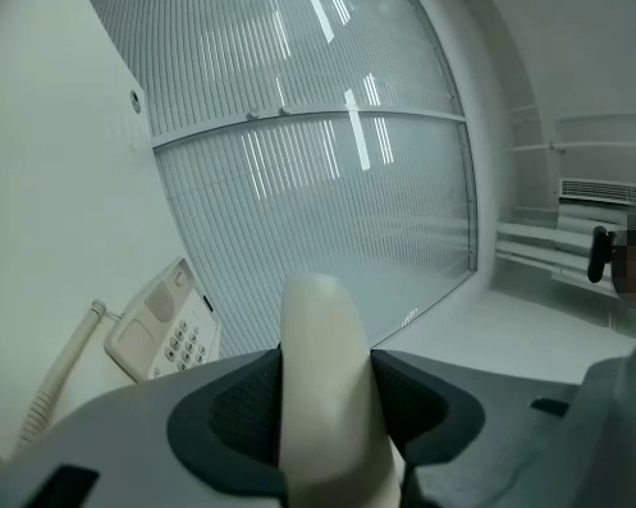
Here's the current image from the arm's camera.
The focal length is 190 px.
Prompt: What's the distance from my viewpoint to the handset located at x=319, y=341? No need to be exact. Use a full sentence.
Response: The distance between the lens and the handset located at x=319, y=341 is 4 inches.

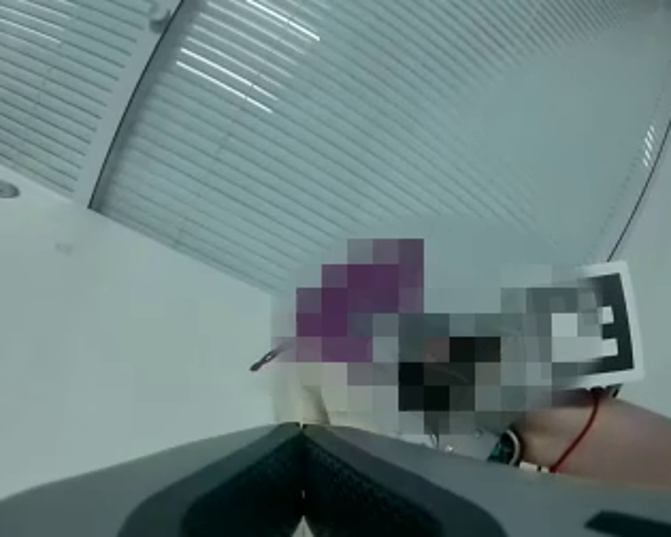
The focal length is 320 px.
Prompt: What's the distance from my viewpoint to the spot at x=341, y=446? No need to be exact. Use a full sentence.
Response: The distance between the lens and the spot at x=341, y=446 is 4 inches.

